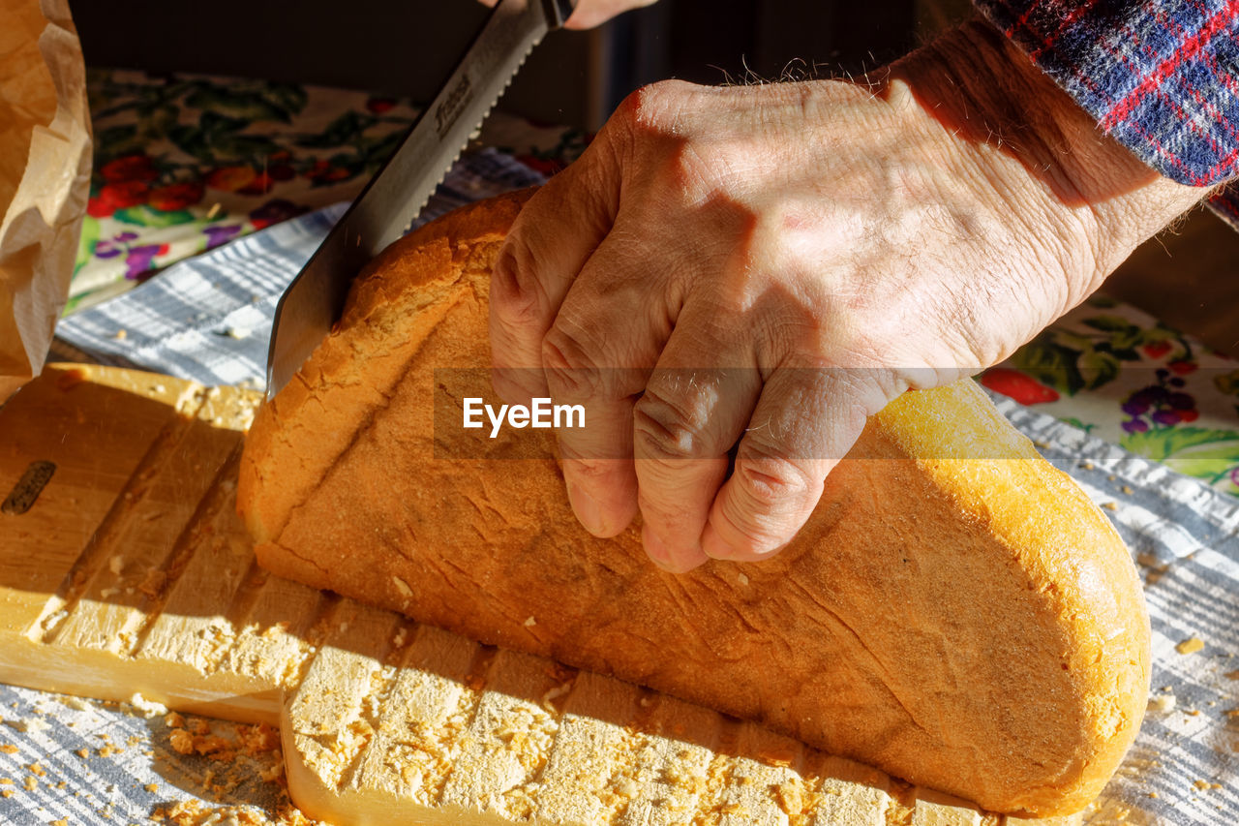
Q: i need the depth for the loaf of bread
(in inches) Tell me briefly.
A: Depth: 19.6 inches.
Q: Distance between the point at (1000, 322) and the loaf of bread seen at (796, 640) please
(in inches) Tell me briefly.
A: About 4.8 inches.
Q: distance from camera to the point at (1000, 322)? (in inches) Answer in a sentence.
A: It's about 16.8 inches away.
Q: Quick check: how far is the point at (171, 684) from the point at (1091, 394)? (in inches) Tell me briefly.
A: 15.5 inches
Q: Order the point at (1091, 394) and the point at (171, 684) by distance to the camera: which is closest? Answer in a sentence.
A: That's the point at (171, 684).
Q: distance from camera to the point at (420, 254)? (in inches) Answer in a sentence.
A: Its depth is about 19.1 inches.
